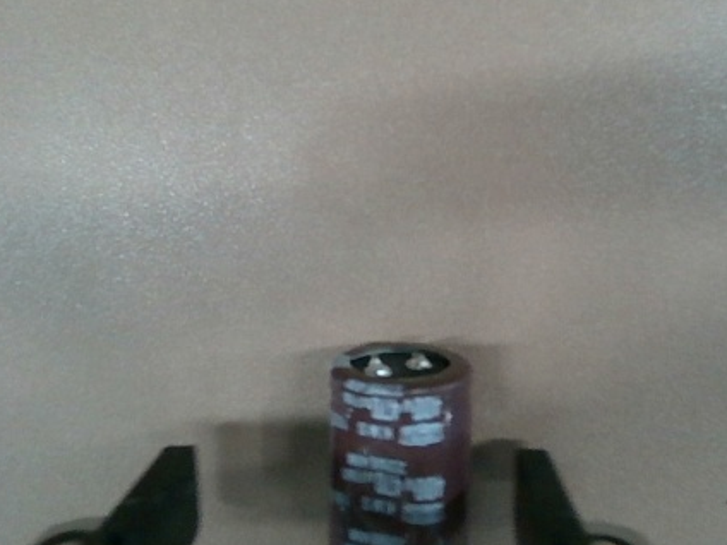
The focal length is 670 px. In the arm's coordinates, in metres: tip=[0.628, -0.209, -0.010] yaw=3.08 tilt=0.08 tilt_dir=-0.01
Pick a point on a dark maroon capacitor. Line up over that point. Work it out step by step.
Dark maroon capacitor: at (398, 477)
Where the gripper would land: (354, 494)
Offset right in the picture: about 0.014 m
Offset up in the picture: about 0.020 m
Picture right, in the arm's axes = (cos(yaw), sin(yaw)) = (cos(3.08), sin(3.08)) = (-0.998, 0.062)
Picture up, in the arm's axes = (-sin(yaw), cos(yaw)) = (-0.062, -0.998)
Move = offset right * picture right + offset up * picture up = 0.014 * (-0.998, 0.062) + 0.020 * (-0.062, -0.998) = (-0.015, -0.019) m
Target = tip + move = (0.628, -0.209) + (-0.015, -0.019) = (0.613, -0.228) m
Distance to move = sqrt((-0.015)^2 + (-0.019)^2) = 0.024 m
Lined up before moving (within 0.02 m)? 0.024 >= 0.02, so no
